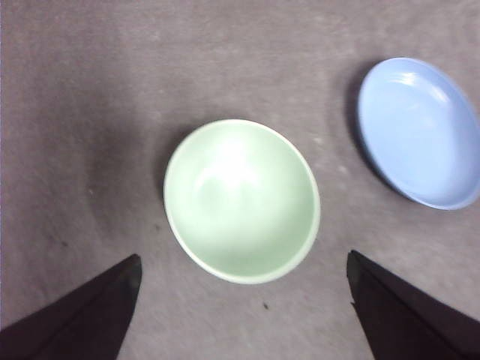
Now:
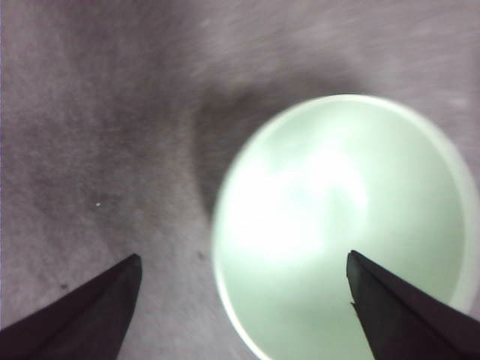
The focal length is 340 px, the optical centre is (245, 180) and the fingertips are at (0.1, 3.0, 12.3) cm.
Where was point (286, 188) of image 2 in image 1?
[209, 181]
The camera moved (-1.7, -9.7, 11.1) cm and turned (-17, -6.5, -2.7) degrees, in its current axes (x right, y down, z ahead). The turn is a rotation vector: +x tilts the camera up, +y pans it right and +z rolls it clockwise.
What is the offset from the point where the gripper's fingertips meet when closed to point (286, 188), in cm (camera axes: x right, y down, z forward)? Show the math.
Match in image 1: (209, 181)
Lens distortion: small
Corrected for the turn = (209, 181) rotated by (17, 6.5, 2.7) degrees = (250, 76)
Shift in y = 76 - 188 = -112 px
Pixels from centre = 76 - 180 = -104 px
Depth = (focal length * move down - pixels from centre * move ahead) / shift = (340 * (-9.7) - (-104) * 11.1) / (-112) = (-3298 - (-1154.4)) / (-112) = -2143.6 / (-112) = 19.1 cm
Right of the camera = (x - centre x) * depth / focal length = (286 - 245) * 19.1 / 340 = 2.3 cm
Down from the camera = (y - centre y) * depth / focal length = (188 - 180) * 19.1 / 340 = 0.4 cm
From the fingertips = (right, down, depth) - fingertips = (2.3, 0.4, 19.1) - (0.1, 3.0, 12.3) = (2.2, -2.6, 6.8) cm
Between the fingers? no
